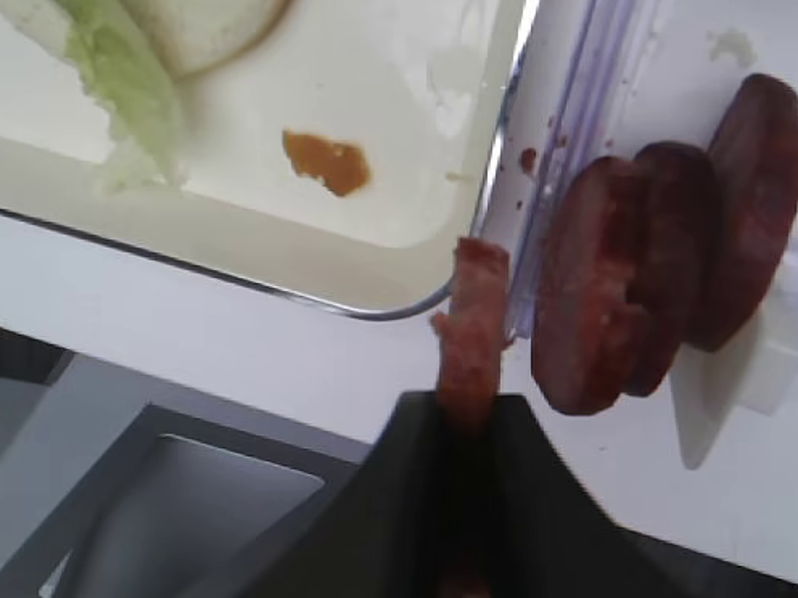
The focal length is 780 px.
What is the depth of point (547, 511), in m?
0.08
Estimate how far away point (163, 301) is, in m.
0.25
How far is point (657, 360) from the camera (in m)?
0.16
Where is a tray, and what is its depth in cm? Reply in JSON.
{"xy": [391, 55], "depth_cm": 20.0}
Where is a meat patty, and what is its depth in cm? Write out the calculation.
Pixel: (760, 150)
Endpoints: (721, 346), (774, 79)
Size in pixels = √((774 − 721)² + (346 − 79)²) = 272 px
True size ≈ 5.6 cm
Distance from the camera = focal length × true size / size in pixels = 780 × 5.6 / 272 = 16.1 cm
